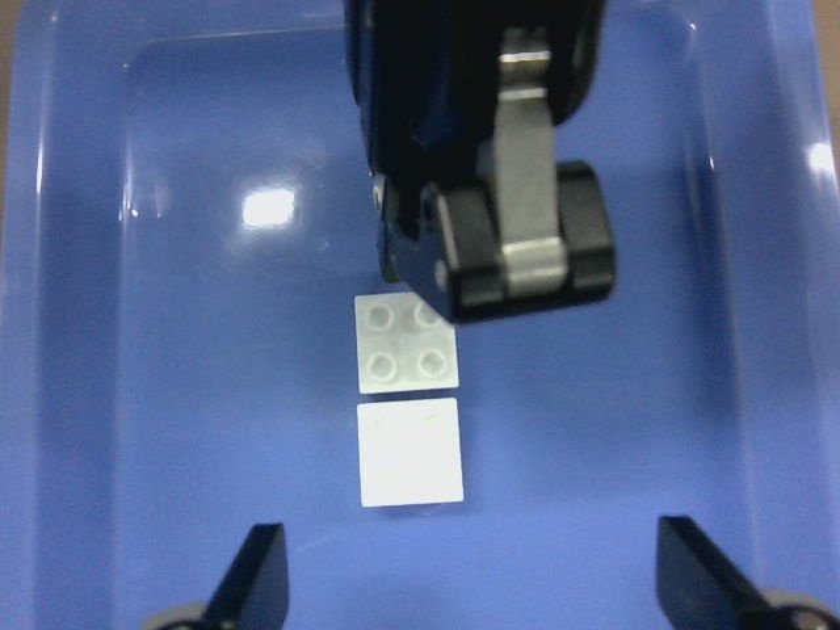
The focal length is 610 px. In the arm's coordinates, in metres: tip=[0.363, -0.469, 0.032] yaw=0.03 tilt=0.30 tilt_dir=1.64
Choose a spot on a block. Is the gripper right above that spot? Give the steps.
Block: at (410, 440)
Where the gripper would land: (460, 511)
Error right in the image ≈ -0.015 m
Error up in the image ≈ 0.024 m
Image right, in the arm's axes = (cos(yaw), sin(yaw)) = (cos(0.03), sin(0.03)) = (1.000, 0.030)
Image up, in the arm's axes = (-sin(yaw), cos(yaw)) = (-0.030, 1.000)
Move = error right × image right + error up × image up = -0.015 × (1.000, 0.030) + 0.024 × (-0.030, 1.000) = (-0.016, 0.024) m
Goal = tip + move = (0.363, -0.469) + (-0.016, 0.024) = (0.347, -0.445) m
Distance to move = √((-0.016)² + 0.024²) = 0.029 m
Lined up (within 0.02 m)? 0.029 ≥ 0.02, so no
